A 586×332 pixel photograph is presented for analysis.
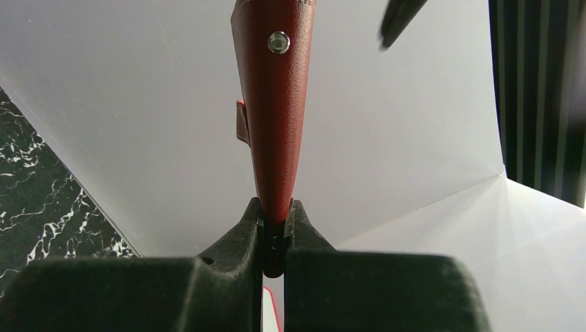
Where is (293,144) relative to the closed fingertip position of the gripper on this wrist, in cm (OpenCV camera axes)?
(0.8, -2.6, -4.1)

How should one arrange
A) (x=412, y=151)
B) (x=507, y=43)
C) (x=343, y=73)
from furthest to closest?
(x=507, y=43) > (x=412, y=151) > (x=343, y=73)

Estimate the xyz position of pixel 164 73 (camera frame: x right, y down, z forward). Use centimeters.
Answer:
(-24.7, -18.2, 56.8)

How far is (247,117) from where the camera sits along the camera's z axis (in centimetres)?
10.9

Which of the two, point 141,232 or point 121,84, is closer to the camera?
point 121,84

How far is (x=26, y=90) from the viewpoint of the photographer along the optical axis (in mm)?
537

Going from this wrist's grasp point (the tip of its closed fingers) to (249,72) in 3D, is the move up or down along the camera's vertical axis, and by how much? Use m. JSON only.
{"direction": "up", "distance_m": 0.050}

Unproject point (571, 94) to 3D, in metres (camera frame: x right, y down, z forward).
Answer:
(1.336, -0.358, 1.423)

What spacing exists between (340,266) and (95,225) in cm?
69.9

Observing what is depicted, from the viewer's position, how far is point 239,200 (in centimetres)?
71.5

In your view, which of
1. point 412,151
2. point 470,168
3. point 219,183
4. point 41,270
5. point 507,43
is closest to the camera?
point 41,270

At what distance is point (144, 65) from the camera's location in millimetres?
557

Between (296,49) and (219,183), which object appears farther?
(219,183)

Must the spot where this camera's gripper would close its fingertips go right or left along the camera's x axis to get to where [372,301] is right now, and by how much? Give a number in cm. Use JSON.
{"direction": "right", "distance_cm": 1.6}

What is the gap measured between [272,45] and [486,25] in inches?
29.67

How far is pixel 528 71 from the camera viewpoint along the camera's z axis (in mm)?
1575

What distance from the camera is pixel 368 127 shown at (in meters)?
0.702

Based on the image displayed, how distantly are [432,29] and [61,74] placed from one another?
0.733 meters

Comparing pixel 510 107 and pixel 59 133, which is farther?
pixel 510 107

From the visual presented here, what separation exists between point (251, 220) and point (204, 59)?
0.537 m

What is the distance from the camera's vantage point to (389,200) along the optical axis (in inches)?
31.92

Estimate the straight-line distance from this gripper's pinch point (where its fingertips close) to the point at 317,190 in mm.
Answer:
608

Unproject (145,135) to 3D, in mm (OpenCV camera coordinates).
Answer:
(-303, -69, 610)

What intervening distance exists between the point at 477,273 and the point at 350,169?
0.349 m

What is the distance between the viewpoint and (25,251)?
43.0 cm

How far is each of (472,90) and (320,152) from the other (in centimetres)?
39.6

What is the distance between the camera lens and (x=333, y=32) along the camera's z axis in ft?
1.948
